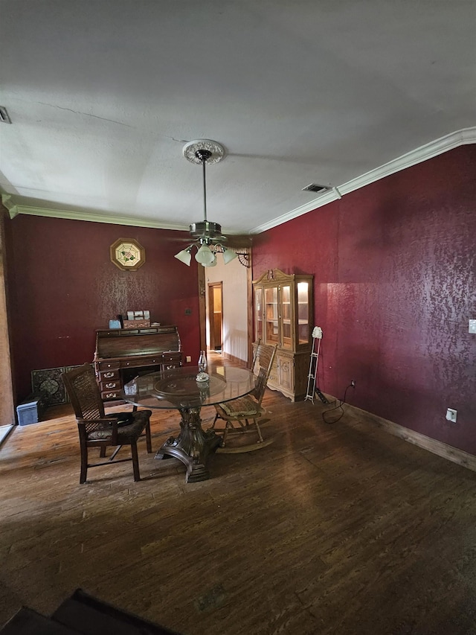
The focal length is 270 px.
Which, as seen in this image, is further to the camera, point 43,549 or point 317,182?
point 317,182

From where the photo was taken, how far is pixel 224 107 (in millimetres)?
1859

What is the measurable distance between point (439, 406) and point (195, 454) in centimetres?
228

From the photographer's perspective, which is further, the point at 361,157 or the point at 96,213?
the point at 96,213

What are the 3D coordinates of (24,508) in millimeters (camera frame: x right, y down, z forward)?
(-1554, 1384, 1942)

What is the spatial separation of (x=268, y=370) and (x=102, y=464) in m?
1.62

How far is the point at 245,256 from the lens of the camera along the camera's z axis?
5.41 meters

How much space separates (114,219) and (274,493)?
432 centimetres

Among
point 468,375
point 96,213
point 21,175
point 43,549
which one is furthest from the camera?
point 96,213

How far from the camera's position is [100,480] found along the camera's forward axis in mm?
2229

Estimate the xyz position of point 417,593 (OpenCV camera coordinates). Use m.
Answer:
(0.90, 1.38, 1.34)

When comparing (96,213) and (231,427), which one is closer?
(231,427)

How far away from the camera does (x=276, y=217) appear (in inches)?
175

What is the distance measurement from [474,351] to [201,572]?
8.49 ft

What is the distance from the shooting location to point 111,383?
376cm

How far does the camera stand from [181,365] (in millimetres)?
4258

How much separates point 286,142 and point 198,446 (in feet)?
9.03

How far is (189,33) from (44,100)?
111cm

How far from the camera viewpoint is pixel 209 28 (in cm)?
132

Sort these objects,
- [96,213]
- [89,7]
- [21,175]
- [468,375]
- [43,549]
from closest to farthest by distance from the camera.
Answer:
[89,7], [43,549], [468,375], [21,175], [96,213]

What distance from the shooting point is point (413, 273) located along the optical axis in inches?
104

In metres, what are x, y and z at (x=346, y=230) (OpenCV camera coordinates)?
(1.36, -1.09, 3.35)

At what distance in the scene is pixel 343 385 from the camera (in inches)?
138
